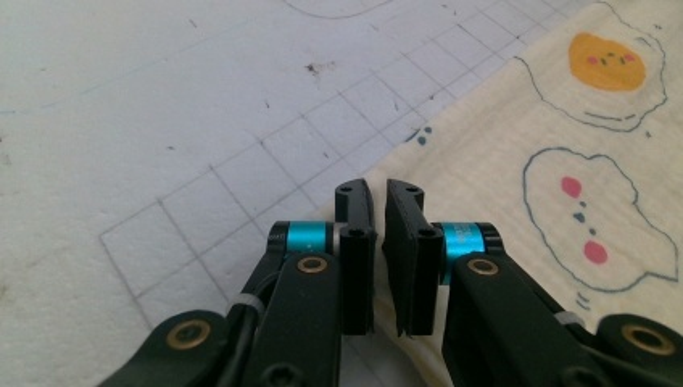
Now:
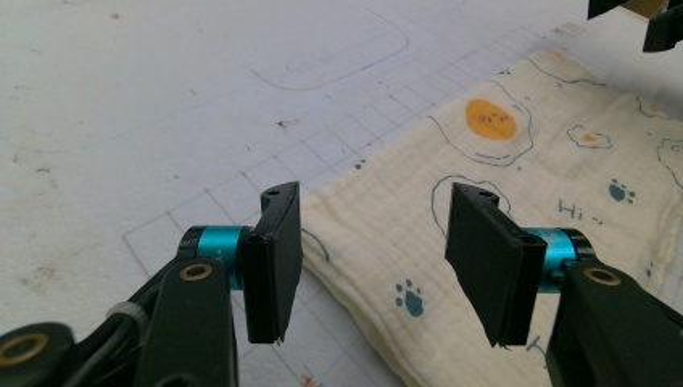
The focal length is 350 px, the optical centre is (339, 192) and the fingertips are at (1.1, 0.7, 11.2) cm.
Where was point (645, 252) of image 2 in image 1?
out of view
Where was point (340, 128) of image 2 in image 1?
[392, 73]
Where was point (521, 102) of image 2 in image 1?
[648, 33]
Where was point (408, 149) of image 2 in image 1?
[485, 112]
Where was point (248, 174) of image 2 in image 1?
[268, 144]
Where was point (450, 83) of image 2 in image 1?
[540, 4]
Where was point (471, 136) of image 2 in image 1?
[576, 87]
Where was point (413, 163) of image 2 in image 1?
[493, 133]
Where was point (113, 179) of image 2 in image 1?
[86, 153]
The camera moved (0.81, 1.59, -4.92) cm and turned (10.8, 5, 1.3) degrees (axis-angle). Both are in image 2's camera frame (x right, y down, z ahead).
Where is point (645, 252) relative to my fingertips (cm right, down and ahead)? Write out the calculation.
Match in image 1: out of view, so can't triangulate
Depth ≈ 19.1 cm
Right of the camera ≈ 16.9 cm
Down from the camera ≈ 3.3 cm
Offset = (right, down, depth) − fingertips = (16.9, 3.3, 19.1) − (1.1, 0.7, 11.2) = (15.8, 2.6, 7.9) cm
Is that point where the fingertips would close? no
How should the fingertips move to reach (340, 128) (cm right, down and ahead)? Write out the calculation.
Match in image 1: (392, 73)
Lens distortion: small
With the camera's turn undone = (392, 73) rotated by (-10.8, -5, -1.3) degrees = (358, 143)
Parallax in x = 358 − 340 = 18 px
Pixels from centre = 358 − 339 = 19 px
Depth = (focal length × move right − pixels from centre × move ahead) ÷ parallax = (350 × 0.81 − 19 × (-4.92)) ÷ 18 = (283.5 − (-93.48)) ÷ 18 = 376.98 ÷ 18 = 20.9 cm
Right of the camera = (x − centre x) × depth ÷ focal length = (340 − 339) × 20.9 ÷ 350 = 0.1 cm
Down from the camera = (y − centre y) × depth ÷ focal length = (128 − 192) × 20.9 ÷ 350 = -3.8 cm
Offset = (right, down, depth) − fingertips = (0.1, -3.8, 20.9) − (1.1, 0.7, 11.2) = (-1.0, -4.5, 9.7) cm
Is that point where the fingertips would close? no
